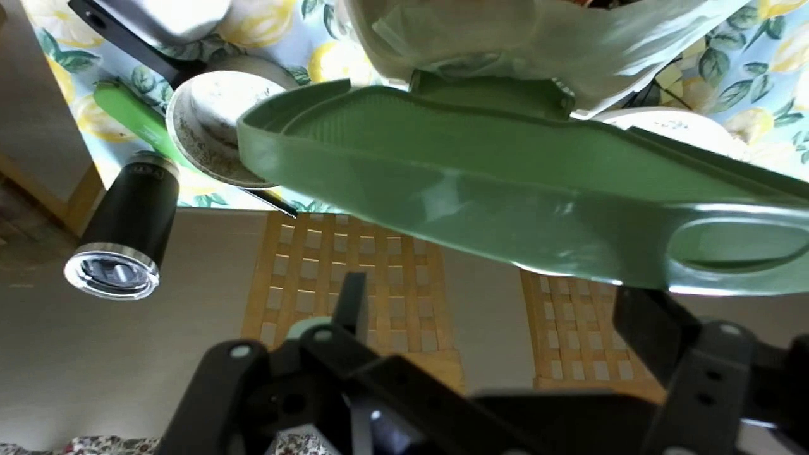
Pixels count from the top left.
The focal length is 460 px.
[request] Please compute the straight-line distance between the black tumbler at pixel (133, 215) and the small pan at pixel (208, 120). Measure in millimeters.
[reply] Approx. 146 mm.
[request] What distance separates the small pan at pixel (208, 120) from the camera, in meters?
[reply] Approx. 0.580 m.
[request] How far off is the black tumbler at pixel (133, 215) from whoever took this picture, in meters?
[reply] Approx. 0.551 m.
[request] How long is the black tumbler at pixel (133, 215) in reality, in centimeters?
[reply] Approx. 18.8 cm.
